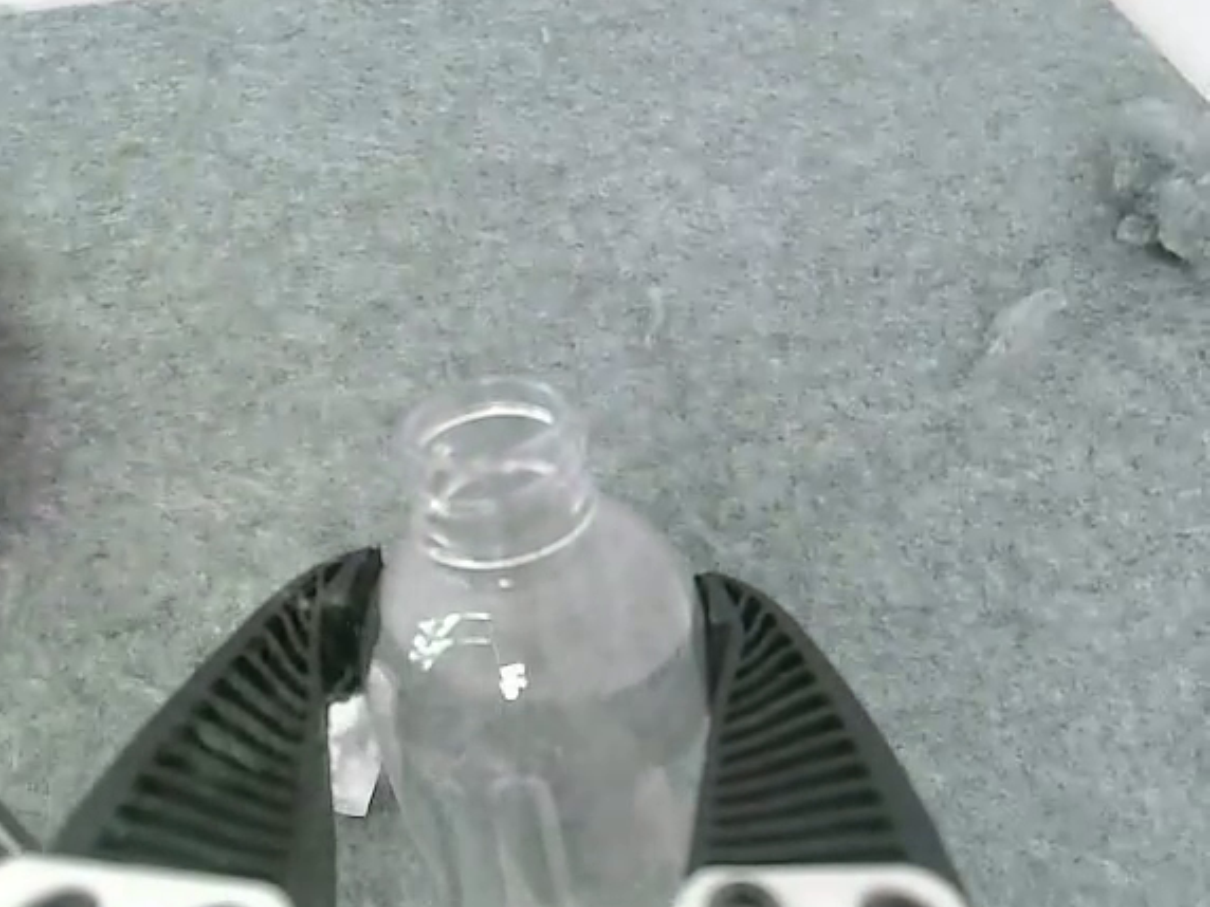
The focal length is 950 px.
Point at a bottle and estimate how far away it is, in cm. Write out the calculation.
Pixel: (540, 690)
Edges: (375, 656), (703, 656)
Span in the image = 703 - 375 = 328 px
Physical span: about 4.3 cm
Distance = focal length * physical span / span in the image = 950 * 4.3 / 328 = 12.5 cm
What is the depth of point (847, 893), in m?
0.075
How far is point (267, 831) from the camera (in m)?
0.086
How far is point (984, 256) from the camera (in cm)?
40.4
